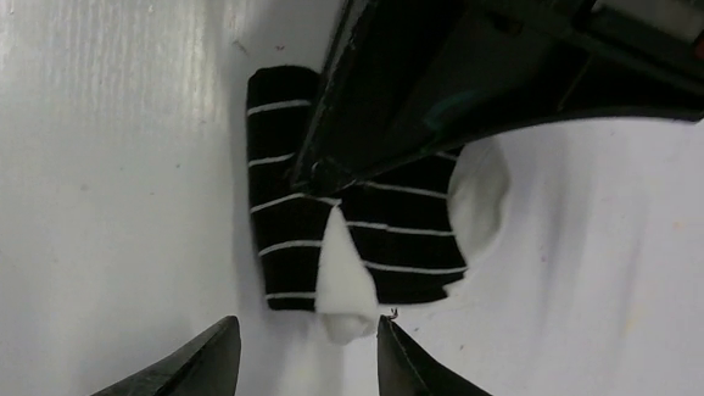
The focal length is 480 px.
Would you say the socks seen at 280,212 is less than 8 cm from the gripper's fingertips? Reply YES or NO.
YES.
